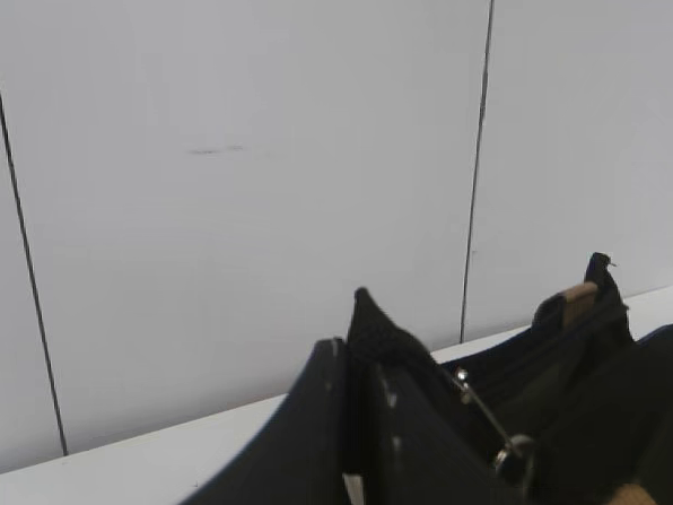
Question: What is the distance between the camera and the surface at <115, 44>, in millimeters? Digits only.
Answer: 376

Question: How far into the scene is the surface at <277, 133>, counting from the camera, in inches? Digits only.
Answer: 17.6

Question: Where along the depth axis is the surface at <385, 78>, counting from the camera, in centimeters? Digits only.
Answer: 46.6

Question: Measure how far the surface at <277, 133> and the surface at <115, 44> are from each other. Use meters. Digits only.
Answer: 0.131

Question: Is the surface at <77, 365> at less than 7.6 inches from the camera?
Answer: no

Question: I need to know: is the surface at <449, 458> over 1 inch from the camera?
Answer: yes

